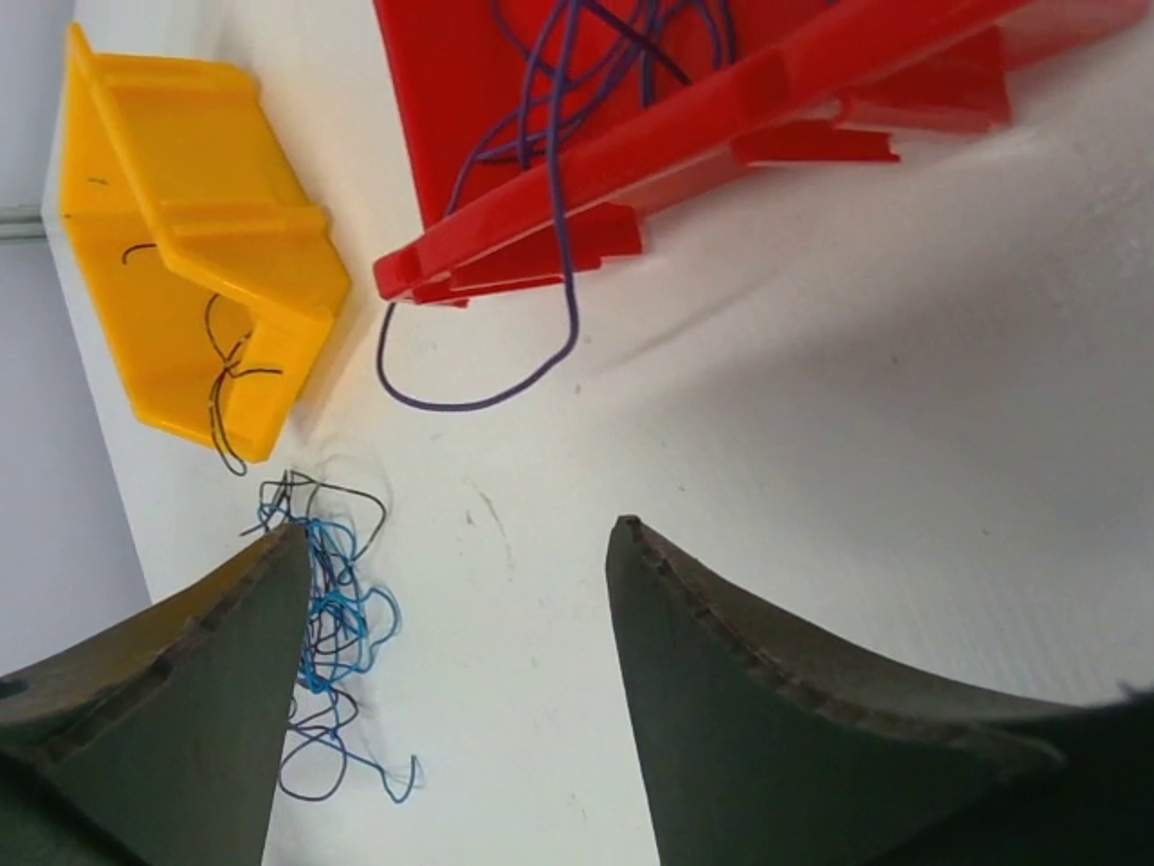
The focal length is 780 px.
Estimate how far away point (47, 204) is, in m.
0.815
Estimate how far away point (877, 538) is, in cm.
18.4
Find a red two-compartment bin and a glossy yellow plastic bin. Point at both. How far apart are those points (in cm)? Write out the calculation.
Red two-compartment bin: pixel (855, 71), depth: about 9.5 cm
Glossy yellow plastic bin: pixel (197, 226), depth: about 30.9 cm
Gap in the image plane: about 16.0 cm
Depth gap = 30.9 - 9.5 = 21.4 cm
Distance = sqrt(gap in the image plane^2 + depth gap^2) = sqrt(16.0^2 + 21.4^2) = 26.7 cm
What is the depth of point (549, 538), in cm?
27.9
